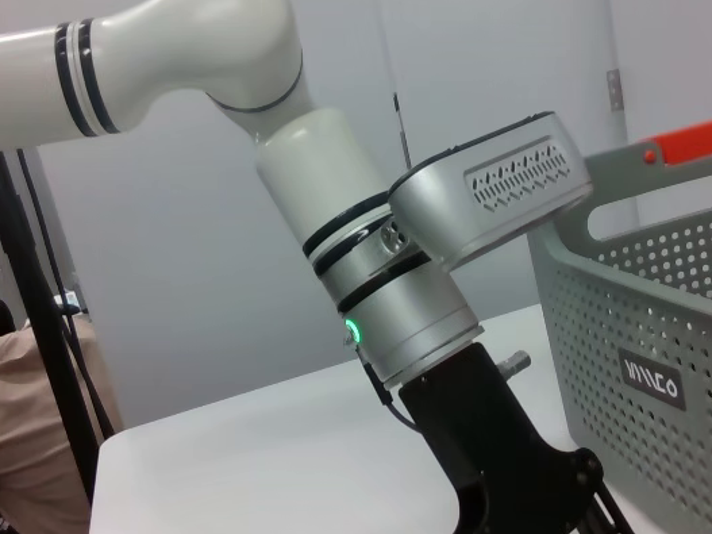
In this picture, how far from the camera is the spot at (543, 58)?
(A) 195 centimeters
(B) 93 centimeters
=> B
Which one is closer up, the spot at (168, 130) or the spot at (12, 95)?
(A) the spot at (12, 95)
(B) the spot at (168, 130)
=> A
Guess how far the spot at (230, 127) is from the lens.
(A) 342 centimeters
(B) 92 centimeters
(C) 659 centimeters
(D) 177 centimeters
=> B
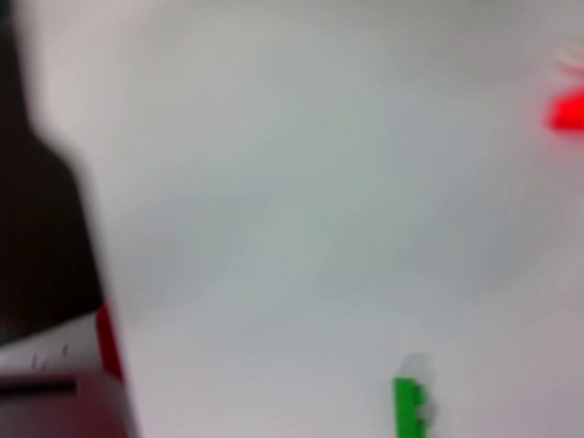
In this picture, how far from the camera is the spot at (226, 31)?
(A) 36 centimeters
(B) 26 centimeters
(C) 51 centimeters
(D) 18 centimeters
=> A
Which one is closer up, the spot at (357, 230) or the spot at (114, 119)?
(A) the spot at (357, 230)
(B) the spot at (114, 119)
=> A
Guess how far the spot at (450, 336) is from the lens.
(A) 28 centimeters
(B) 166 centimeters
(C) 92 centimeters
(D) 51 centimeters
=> A
